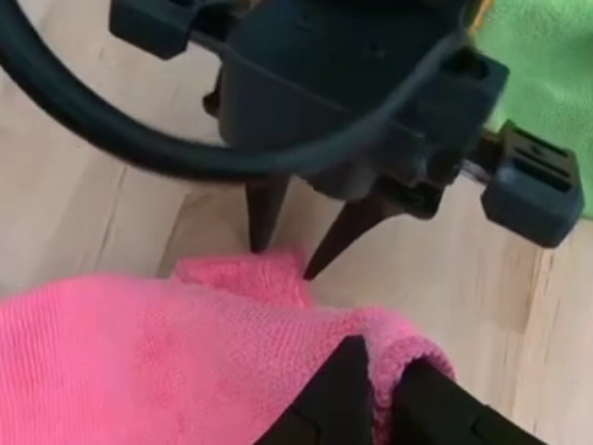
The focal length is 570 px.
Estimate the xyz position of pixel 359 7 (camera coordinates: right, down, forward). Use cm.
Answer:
(1.8, -6.0, 16.4)

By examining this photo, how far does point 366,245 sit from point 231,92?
14.6cm

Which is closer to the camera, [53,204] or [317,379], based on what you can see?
[317,379]

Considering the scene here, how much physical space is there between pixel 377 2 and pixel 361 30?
1.3 centimetres

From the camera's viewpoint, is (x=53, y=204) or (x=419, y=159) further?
(x=53, y=204)

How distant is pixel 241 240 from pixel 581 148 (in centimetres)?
20.0

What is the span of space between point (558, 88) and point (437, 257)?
0.410ft

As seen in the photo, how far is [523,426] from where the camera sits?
10.76 inches

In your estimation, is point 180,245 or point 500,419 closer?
point 500,419

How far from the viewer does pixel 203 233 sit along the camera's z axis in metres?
0.266

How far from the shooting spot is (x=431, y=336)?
276 millimetres

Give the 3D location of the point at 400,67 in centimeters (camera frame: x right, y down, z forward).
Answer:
(2.8, -4.2, 15.7)

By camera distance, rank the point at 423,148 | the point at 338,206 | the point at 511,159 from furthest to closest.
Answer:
the point at 338,206 → the point at 511,159 → the point at 423,148

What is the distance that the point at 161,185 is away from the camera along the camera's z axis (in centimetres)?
26.8

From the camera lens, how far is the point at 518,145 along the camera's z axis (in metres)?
0.207

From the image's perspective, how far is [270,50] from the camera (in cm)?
15.2

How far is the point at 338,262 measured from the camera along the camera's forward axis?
0.909ft

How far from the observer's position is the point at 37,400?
19.2cm

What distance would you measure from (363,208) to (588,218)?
0.164 metres

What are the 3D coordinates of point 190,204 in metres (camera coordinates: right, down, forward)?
(-0.049, -0.008, 0.269)

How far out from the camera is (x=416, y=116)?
155 millimetres

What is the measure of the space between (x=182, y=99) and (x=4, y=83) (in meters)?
0.079

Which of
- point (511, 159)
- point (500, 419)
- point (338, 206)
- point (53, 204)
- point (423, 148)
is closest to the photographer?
point (500, 419)
